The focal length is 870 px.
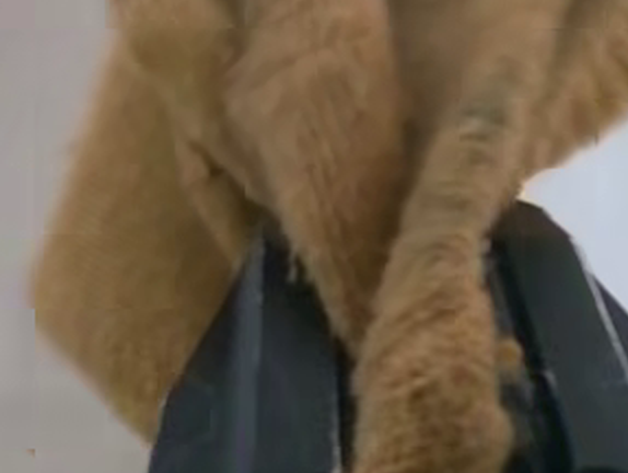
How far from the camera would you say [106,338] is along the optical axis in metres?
0.100

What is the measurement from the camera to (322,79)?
0.075m

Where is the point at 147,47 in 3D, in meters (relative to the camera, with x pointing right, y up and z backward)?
(-0.017, 0.019, -0.086)

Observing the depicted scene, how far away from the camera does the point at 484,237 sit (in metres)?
0.069

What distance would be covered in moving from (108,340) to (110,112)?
0.026 m

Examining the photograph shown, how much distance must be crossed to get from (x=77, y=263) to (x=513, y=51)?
0.184ft

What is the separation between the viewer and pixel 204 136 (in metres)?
0.085

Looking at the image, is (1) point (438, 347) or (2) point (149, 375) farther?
(2) point (149, 375)

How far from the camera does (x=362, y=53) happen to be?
0.077 meters

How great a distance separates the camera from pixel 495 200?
69mm

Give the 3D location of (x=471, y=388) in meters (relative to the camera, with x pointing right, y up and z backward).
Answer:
(0.011, -0.010, -0.061)

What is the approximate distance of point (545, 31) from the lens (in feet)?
0.242

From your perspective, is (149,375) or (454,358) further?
(149,375)

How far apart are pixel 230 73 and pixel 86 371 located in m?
0.041

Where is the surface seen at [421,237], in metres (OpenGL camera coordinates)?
(0.008, 0.000, -0.066)

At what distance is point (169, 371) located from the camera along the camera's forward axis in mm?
96

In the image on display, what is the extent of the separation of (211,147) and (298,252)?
0.062 ft

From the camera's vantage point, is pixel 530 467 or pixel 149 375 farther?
pixel 149 375

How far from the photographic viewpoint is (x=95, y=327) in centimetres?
10.0
